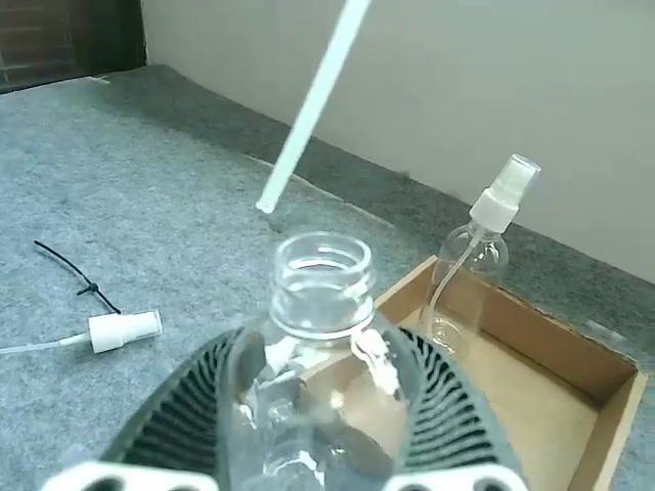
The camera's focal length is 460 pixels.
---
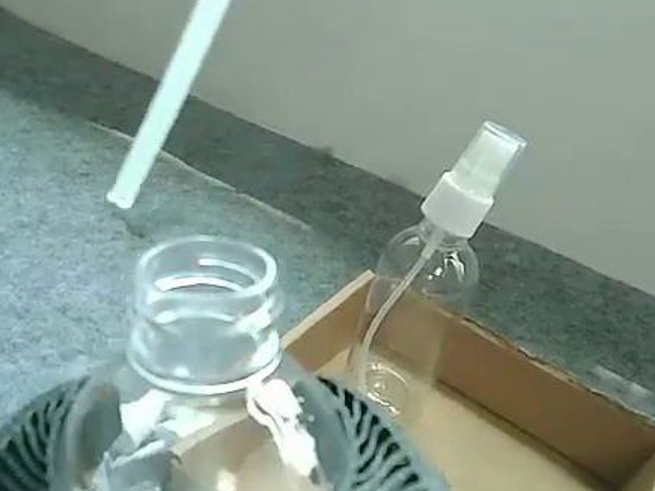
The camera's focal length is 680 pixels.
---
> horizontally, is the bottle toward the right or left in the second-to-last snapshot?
right
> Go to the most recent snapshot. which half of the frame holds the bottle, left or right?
right
